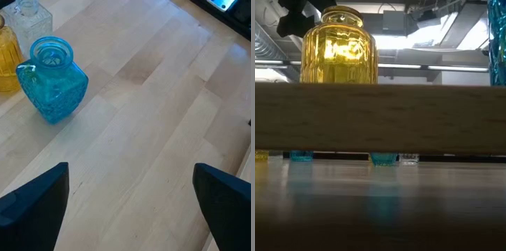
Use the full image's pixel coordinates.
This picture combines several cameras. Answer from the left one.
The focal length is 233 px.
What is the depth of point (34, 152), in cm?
33.3
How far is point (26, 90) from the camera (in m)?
0.294
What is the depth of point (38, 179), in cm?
8.5
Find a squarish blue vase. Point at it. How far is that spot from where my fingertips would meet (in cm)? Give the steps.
Where the fingertips would meet: at (131, 172), depth ≈ 11.0 cm
Squarish blue vase: at (52, 80), depth ≈ 26.9 cm
Forward = object depth - fingertip depth = 26.9 - 11.0 = 15.9 cm
Right of the fingertips ≈ -7.6 cm
Down from the fingertips ≈ -7.8 cm
Straight-line distance = √(forward² + right² + down²) = √(15.9² + (-7.6)² + (-7.8)²) = 19.3 cm
